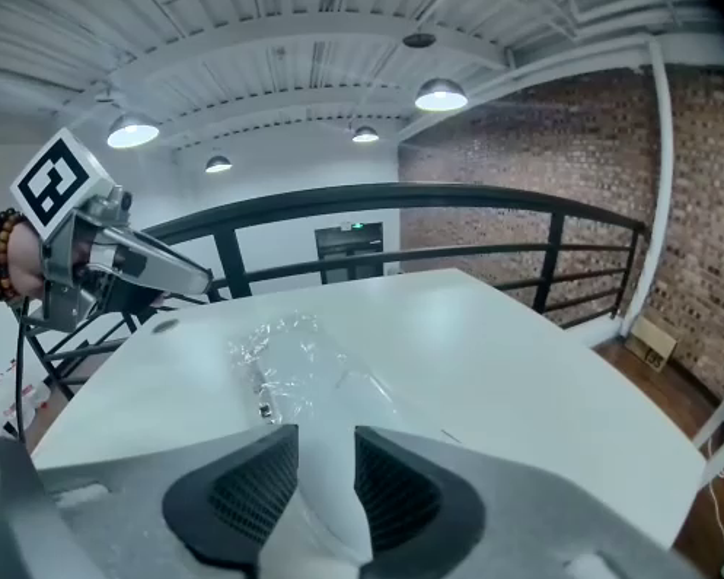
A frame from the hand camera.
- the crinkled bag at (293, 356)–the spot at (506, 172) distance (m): 3.69
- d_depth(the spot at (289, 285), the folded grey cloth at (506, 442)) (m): no folded grey cloth in this image
